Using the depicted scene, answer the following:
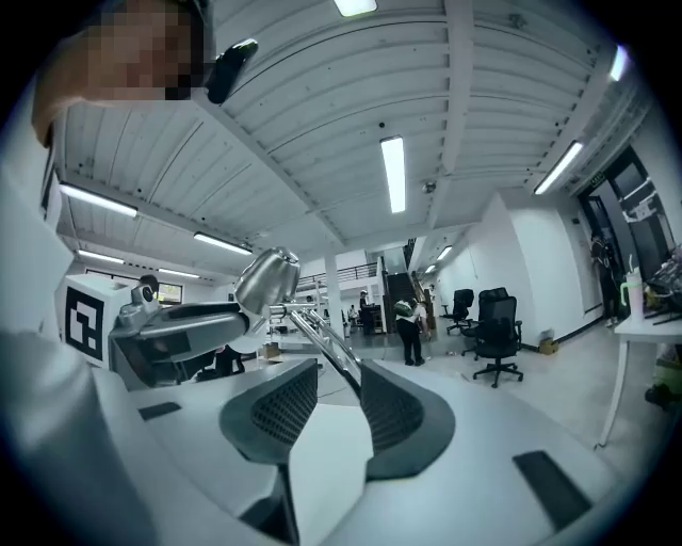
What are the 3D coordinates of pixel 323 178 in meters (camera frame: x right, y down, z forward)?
(-0.196, -1.367, 2.016)

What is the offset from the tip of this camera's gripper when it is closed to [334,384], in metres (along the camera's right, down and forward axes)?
(-0.054, 1.785, 2.389)

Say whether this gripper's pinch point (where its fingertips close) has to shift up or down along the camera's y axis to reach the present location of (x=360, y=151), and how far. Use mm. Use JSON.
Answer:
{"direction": "up", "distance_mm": 1559}

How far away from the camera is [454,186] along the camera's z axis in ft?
7.116

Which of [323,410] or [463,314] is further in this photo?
[463,314]

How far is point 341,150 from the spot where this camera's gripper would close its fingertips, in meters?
2.153

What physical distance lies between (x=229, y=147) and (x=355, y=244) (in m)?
3.118

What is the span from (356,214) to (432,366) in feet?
10.459

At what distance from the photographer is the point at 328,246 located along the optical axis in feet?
13.312

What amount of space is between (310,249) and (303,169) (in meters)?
2.573

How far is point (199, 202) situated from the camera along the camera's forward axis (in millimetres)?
1901

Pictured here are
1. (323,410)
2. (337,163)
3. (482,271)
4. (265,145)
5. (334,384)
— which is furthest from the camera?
(482,271)

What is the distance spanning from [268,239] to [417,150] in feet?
10.675

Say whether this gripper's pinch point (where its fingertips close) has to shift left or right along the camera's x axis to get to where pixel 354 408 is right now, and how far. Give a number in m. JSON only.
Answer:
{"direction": "right", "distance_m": 0.074}

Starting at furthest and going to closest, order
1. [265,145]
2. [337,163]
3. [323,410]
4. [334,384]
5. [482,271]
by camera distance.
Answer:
1. [482,271]
2. [334,384]
3. [337,163]
4. [265,145]
5. [323,410]

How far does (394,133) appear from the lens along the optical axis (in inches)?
54.89

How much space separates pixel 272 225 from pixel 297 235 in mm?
673

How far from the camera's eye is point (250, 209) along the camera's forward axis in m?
2.378

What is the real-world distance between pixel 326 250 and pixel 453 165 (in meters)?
3.146

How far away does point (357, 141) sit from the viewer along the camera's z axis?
1.494 metres

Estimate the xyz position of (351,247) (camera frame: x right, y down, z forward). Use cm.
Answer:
(33.0, -73.3, 390.6)

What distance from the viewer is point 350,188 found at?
225.5 cm

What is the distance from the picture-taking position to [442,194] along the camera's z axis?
2.124m

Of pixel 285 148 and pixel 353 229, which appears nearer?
pixel 285 148

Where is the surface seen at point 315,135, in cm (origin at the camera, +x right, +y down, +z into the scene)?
(-23.0, -151.0, 138.7)

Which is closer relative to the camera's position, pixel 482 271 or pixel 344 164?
pixel 344 164

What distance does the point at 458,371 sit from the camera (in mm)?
2023
